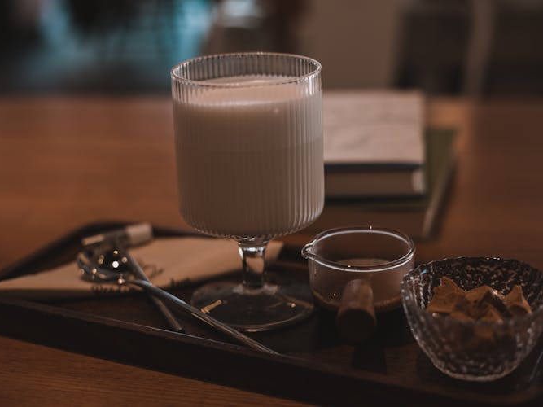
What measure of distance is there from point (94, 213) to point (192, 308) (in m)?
0.28

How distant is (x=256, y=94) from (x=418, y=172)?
250 millimetres

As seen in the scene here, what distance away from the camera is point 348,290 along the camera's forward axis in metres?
0.48

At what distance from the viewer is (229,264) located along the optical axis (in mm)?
601

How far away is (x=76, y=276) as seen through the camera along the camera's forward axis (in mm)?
582

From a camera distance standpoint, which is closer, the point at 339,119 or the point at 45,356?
the point at 45,356

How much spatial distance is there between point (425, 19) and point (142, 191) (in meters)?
1.66

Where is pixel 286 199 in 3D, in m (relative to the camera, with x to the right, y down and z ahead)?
(0.01, 0.00, 0.50)

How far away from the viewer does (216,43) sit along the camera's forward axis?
5.83 ft

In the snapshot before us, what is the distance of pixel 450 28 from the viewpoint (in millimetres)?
2290

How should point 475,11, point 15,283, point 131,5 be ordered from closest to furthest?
point 15,283
point 475,11
point 131,5

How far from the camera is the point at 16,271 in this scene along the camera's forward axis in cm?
61

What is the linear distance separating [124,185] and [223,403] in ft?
1.41

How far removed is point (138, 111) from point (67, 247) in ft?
1.48

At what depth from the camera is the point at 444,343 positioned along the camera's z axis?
421 mm

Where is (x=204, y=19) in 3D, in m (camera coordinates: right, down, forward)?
(-0.32, -0.88, 3.72)

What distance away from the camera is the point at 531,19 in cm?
223

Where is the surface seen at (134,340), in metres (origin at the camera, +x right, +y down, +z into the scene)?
(-0.09, 0.09, 0.49)

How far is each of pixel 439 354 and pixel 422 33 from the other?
200cm

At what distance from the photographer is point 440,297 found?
0.46 meters

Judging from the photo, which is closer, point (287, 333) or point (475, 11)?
point (287, 333)

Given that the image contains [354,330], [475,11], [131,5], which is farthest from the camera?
[131,5]
